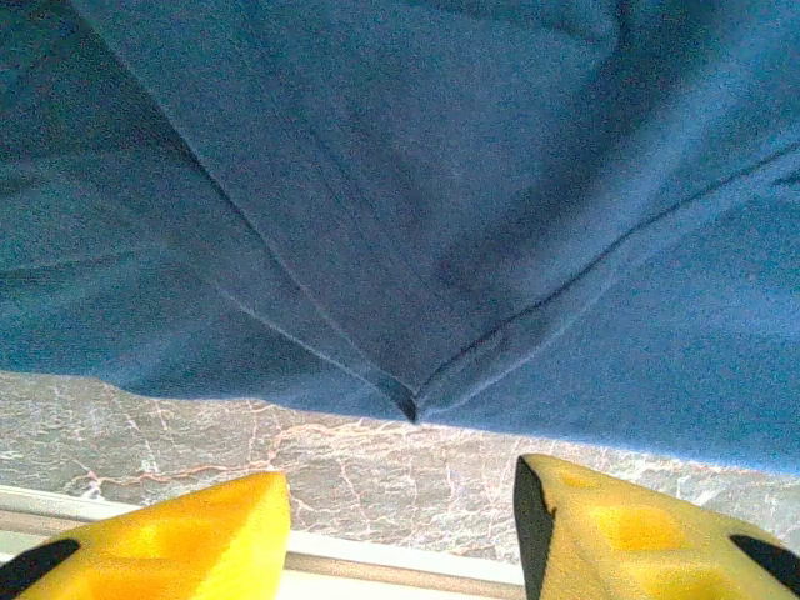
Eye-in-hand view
Horizontally, the navy cloth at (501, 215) is offset from the gripper to the right.
The approach-axis offset between the TCP and the navy cloth is 57 mm.
In the gripper frame, the vertical correction needed to align with the navy cloth is 36 mm up.
